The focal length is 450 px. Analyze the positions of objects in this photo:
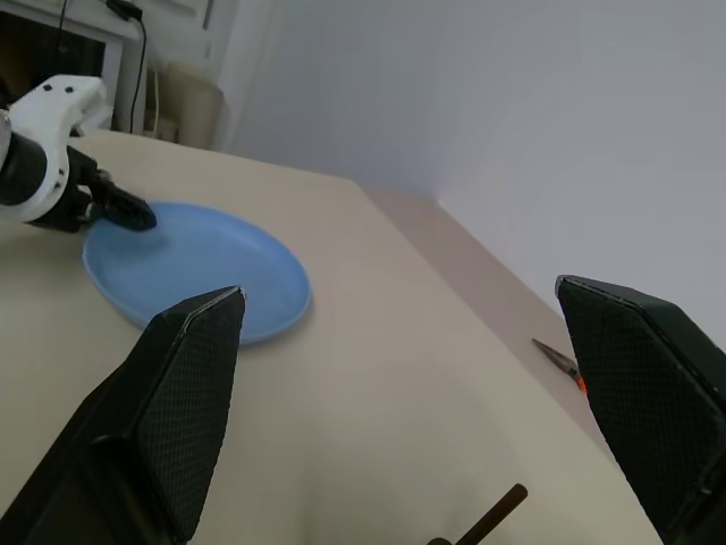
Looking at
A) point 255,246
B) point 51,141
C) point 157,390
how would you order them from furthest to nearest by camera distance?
1. point 255,246
2. point 51,141
3. point 157,390

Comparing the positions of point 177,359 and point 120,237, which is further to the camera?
point 120,237

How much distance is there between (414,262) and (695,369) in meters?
0.59

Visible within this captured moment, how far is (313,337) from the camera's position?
0.42 meters

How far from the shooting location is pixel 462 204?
826 millimetres

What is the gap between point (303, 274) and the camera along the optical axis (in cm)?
45.5

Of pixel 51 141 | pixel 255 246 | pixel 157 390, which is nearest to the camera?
pixel 157 390

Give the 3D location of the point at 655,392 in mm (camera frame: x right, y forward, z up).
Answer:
(46, 69, -19)

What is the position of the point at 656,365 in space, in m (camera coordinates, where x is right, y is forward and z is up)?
(0.046, 0.068, -0.014)

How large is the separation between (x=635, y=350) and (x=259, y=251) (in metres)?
0.43

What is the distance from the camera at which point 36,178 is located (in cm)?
28.3

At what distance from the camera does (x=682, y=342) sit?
66 millimetres

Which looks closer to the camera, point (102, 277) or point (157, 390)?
point (157, 390)

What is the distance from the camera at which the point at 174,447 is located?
6.5 centimetres

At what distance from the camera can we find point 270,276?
17.92 inches

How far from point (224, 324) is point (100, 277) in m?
0.30

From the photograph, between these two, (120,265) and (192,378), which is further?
(120,265)

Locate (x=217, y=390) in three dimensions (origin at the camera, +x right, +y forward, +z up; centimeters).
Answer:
(-2.6, 8.2, -2.1)

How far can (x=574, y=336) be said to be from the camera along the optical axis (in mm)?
96

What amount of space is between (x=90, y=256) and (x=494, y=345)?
43.1 centimetres

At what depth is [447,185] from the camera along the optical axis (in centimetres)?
84.8

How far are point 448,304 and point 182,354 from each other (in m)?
0.54

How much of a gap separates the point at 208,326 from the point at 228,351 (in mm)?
13
